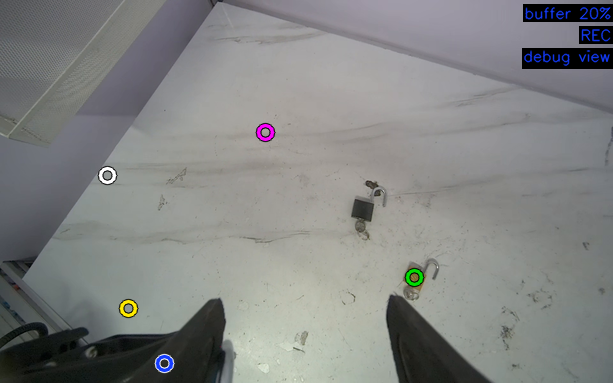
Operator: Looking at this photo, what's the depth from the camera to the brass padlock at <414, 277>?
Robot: The brass padlock at <414, 277> sits about 12.4 inches away.
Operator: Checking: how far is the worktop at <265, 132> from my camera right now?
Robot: It's roughly 16.8 inches from the lens.
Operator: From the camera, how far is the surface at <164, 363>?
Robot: The depth is 2.4 inches.
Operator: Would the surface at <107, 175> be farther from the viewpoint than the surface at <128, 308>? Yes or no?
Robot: Yes.
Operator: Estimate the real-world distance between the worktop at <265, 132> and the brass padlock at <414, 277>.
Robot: ~13.6 inches
